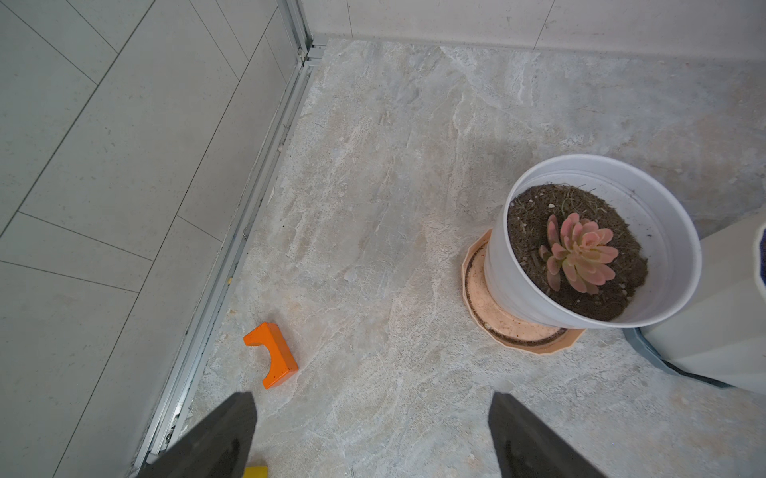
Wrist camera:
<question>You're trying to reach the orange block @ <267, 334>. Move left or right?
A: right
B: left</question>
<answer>B</answer>
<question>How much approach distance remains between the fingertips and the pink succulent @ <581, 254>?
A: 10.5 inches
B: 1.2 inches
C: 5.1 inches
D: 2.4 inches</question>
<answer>C</answer>
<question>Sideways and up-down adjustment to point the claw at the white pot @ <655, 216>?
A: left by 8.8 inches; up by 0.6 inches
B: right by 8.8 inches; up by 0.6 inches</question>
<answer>B</answer>
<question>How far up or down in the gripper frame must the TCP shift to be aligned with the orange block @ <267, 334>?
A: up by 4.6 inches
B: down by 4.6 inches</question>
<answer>B</answer>
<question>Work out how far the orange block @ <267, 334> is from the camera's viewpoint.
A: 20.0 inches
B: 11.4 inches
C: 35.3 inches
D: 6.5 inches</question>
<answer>B</answer>
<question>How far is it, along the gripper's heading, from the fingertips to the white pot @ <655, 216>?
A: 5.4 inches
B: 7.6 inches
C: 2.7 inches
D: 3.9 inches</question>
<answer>A</answer>
